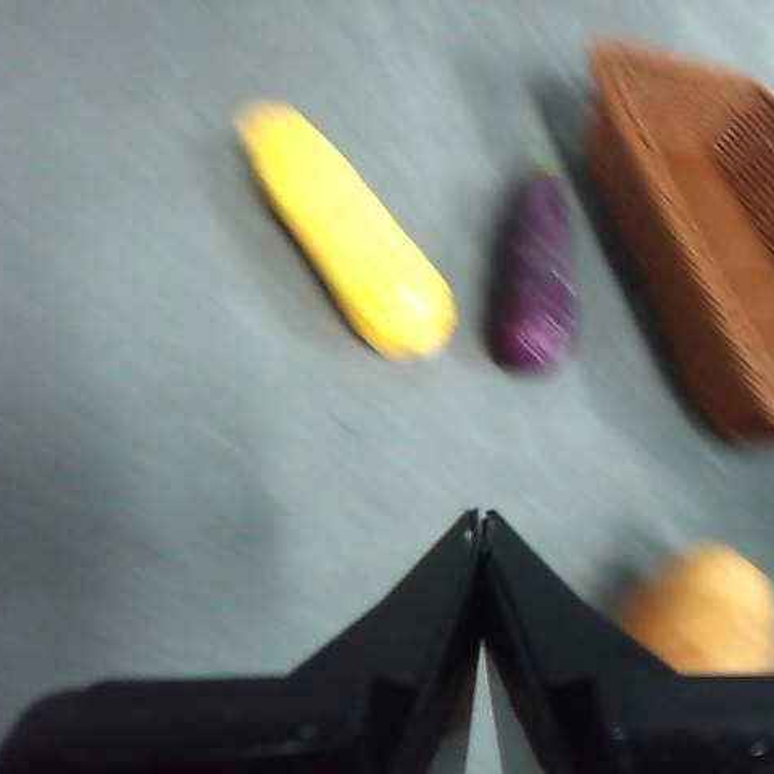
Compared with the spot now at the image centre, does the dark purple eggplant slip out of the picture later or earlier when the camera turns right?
Later
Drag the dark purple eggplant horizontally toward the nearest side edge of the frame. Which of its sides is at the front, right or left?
Right
